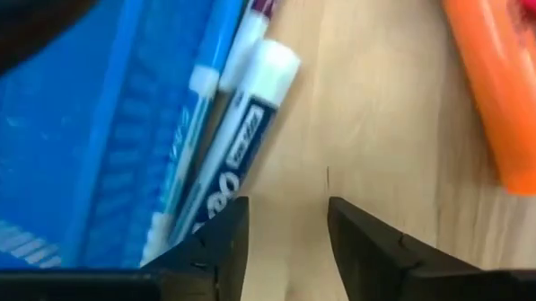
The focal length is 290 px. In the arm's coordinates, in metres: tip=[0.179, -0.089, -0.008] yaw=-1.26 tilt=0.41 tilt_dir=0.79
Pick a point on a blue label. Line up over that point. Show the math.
Blue label: at (240, 154)
Going straight down, the gripper lands at: (292, 209)
Offset right in the picture ≈ -0.017 m
Offset up in the picture ≈ 0.022 m
Picture right, in the arm's axes = (cos(yaw), sin(yaw)) = (cos(-1.26), sin(-1.26)) = (0.306, -0.952)
Picture up, in the arm's axes = (-sin(yaw), cos(yaw)) = (0.952, 0.306)
Move = offset right × picture right + offset up × picture up = -0.017 × (0.306, -0.952) + 0.022 × (0.952, 0.306) = (0.016, 0.023) m
Target = tip + move = (0.179, -0.089) + (0.016, 0.023) = (0.195, -0.066) m
Length of the move = √(0.016² + 0.023²) = 0.028 m
Lined up to begin with (within 0.02 m)? 0.028 ≥ 0.02, so no
